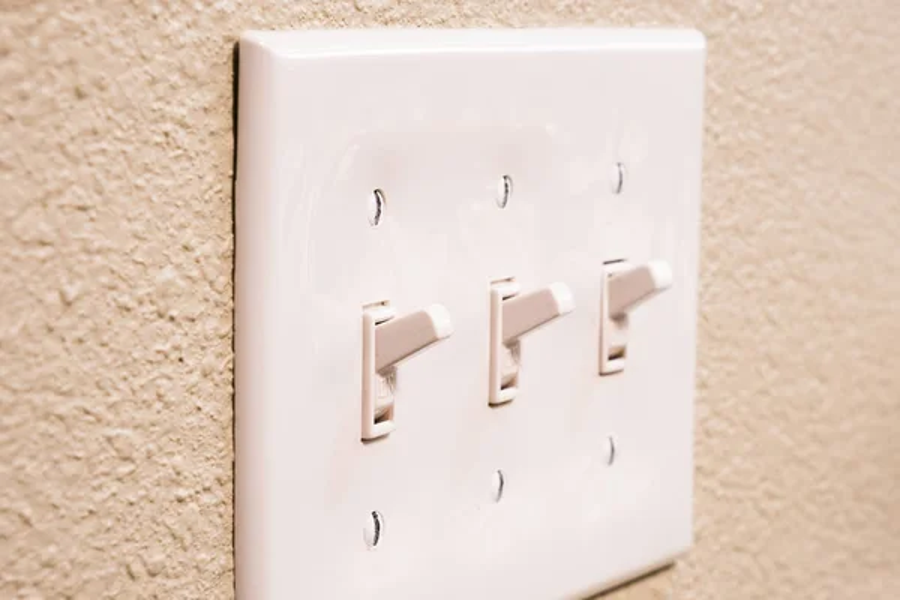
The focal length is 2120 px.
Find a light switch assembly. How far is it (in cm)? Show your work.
Location: (390, 353)
Opposite edges: (363, 438), (416, 311)
Size in the image = sqrt((416 - 363)^2 + (438 - 311)^2) = 138 px
True size ≈ 2.6 cm
Distance = focal length * true size / size in the image = 2120 * 2.6 / 138 = 39.9 cm
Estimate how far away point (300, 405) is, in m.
0.383
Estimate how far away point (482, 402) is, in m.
0.423
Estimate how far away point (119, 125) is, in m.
0.358
